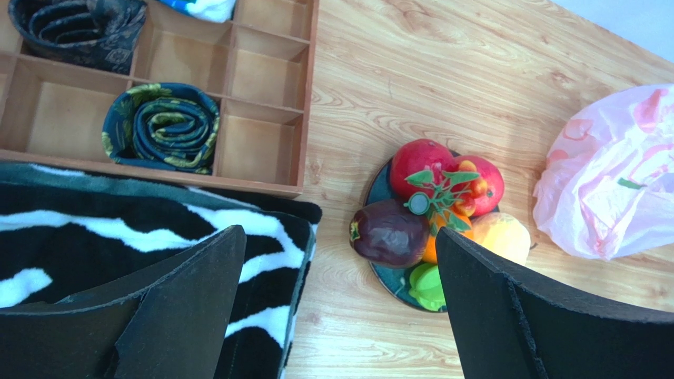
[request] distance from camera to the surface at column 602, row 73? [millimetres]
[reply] Roughly 652 millimetres from the viewpoint.
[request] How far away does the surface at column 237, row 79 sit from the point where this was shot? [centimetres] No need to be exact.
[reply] I'd say 40 centimetres.
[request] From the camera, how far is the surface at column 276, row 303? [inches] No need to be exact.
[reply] 14 inches.
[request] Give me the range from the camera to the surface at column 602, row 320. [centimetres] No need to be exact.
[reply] The depth is 5 centimetres.
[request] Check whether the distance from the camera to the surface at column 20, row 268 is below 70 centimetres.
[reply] Yes.
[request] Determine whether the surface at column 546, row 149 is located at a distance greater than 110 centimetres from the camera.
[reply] No.
